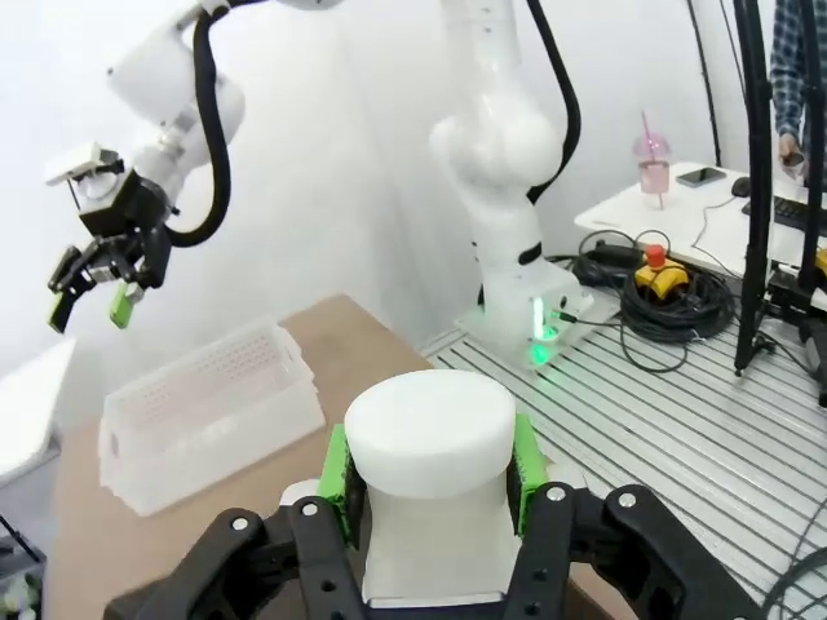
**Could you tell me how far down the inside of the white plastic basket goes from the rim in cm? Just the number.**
7

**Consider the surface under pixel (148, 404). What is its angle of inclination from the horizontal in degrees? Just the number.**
87

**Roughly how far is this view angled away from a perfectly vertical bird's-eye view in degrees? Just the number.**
61

